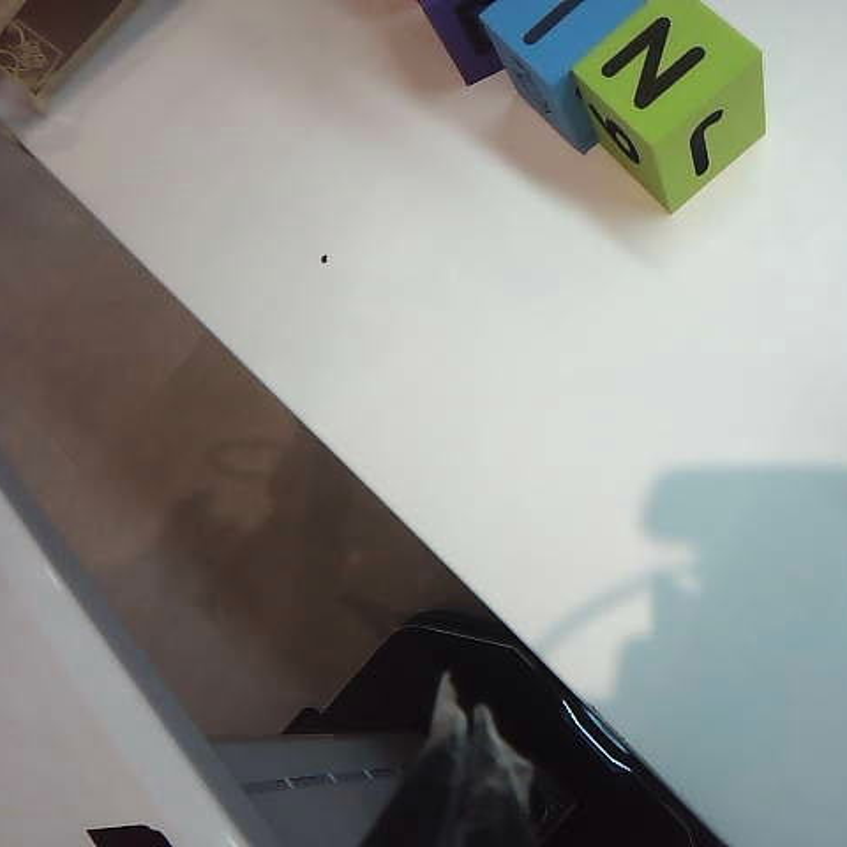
If the hand keeps moving straight where it points, how far until the fingertips are level with the purple end block at <482, 62>? Round it. Don't use digits.
thirty-four centimetres
If the end effector should aim straight at the blue block at <540, 36>, what in-plane move is needed? Round it. Don't use digits.
zero centimetres right and five centimetres up
How deep is the blue block at <540, 36> relative to the fingertips, in the gripper's pointing direction? Round it. Don't use digits.
twenty-eight centimetres
I'm the arm. In my wrist camera, how far is the purple end block at <482, 62> above or below where I'm pointing? Round it. Don't use digits.
three centimetres up
